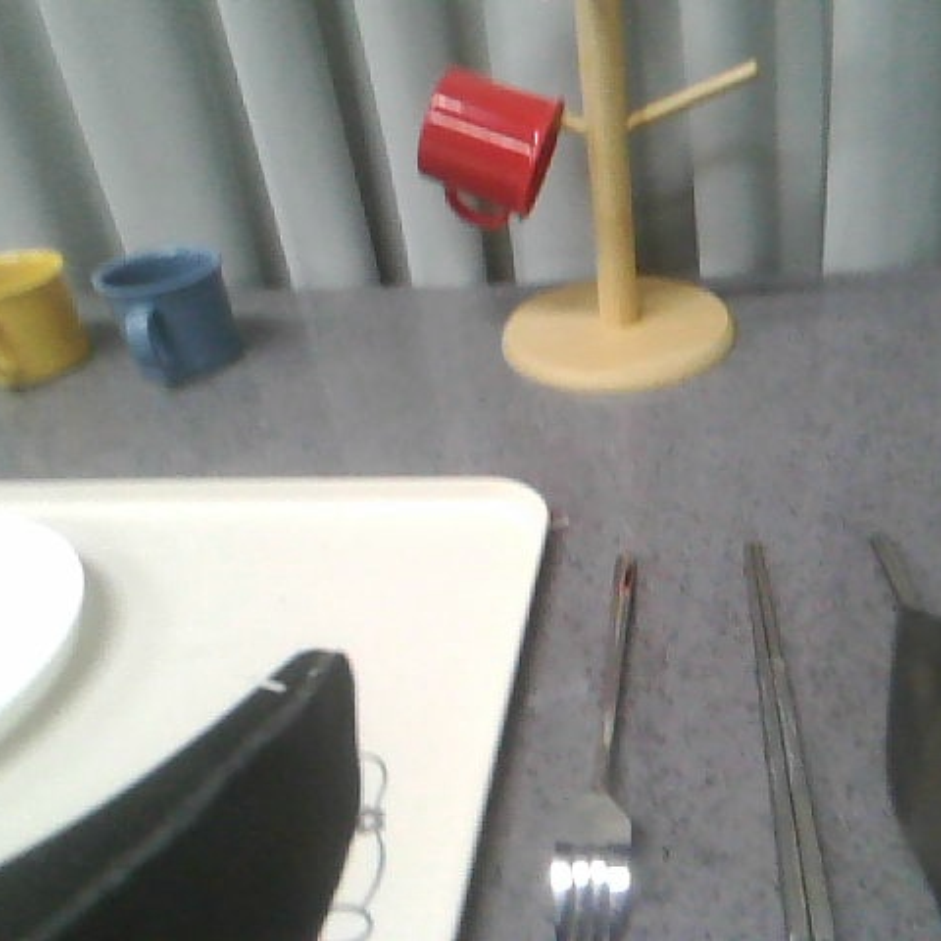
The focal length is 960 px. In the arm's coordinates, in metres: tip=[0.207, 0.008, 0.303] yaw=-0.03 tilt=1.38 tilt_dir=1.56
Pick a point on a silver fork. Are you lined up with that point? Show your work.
Silver fork: at (591, 863)
Spot straight below the gripper: below the picture
Offset right in the picture ≈ -0.032 m
Offset up in the picture ≈ 0.113 m
Picture right, in the arm's axes = (cos(yaw), sin(yaw)) = (cos(-0.03), sin(-0.03)) = (1.000, -0.030)
Picture up, in the arm's axes = (-sin(yaw), cos(yaw)) = (0.030, 1.000)
Move = offset right × picture right + offset up × picture up = -0.032 × (1.000, -0.030) + 0.113 × (0.030, 1.000) = (-0.029, 0.114) m
New position = tip + move = (0.207, 0.008) + (-0.029, 0.114) = (0.178, 0.122) m
Length of the move = √((-0.029)² + 0.114²) = 0.118 m
Lined up (within 0.02 m)? 0.118 ≥ 0.02, so no
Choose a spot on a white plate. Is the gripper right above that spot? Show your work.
White plate: at (34, 563)
Spot straight below the gripper: below the picture
Offset right in the picture ≈ -0.281 m
Offset up in the picture ≈ 0.261 m
Picture right, in the arm's axes = (cos(yaw), sin(yaw)) = (cos(-0.03), sin(-0.03)) = (1.000, -0.030)
Picture up, in the arm's axes = (-sin(yaw), cos(yaw)) = (0.030, 1.000)
Move = offset right × picture right + offset up × picture up = -0.281 × (1.000, -0.030) + 0.261 × (0.030, 1.000) = (-0.273, 0.269) m
New position = tip + move = (0.207, 0.008) + (-0.273, 0.269) = (-0.066, 0.277) m
Length of the move = √((-0.273)² + 0.269²) = 0.383 m
Lined up (within 0.02 m)? 0.383 ≥ 0.02, so no
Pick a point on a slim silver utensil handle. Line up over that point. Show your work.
Slim silver utensil handle: at (626, 567)
Spot straight below the gripper: below the picture
Offset right in the picture ≈ -0.019 m
Offset up in the picture ≈ 0.254 m
Picture right, in the arm's axes = (cos(yaw), sin(yaw)) = (cos(-0.03), sin(-0.03)) = (1.000, -0.030)
Picture up, in the arm's axes = (-sin(yaw), cos(yaw)) = (0.030, 1.000)
Move = offset right × picture right + offset up × picture up = -0.019 × (1.000, -0.030) + 0.254 × (0.030, 1.000) = (-0.011, 0.255) m
New position = tip + move = (0.207, 0.008) + (-0.011, 0.255) = (0.196, 0.263) m
Length of the move = √((-0.011)² + 0.255²) = 0.255 m
Already lined up (within 0.02 m)? 0.255 ≥ 0.02, so no
